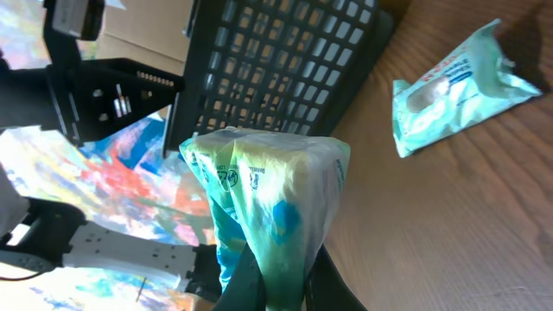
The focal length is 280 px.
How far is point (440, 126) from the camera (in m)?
0.25
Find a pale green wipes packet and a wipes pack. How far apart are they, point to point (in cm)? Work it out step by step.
Pale green wipes packet: at (469, 89), depth ≈ 21.4 cm
Wipes pack: at (270, 174), depth ≈ 7.0 cm
Difference in the image plane ≈ 16.2 cm
Depth difference = 21.4 - 7.0 = 14.4 cm
Distance = √(difference in the image plane² + depth difference²) = √(16.2² + 14.4²) = 21.7 cm
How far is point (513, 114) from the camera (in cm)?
20.8
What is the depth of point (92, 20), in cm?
25.6
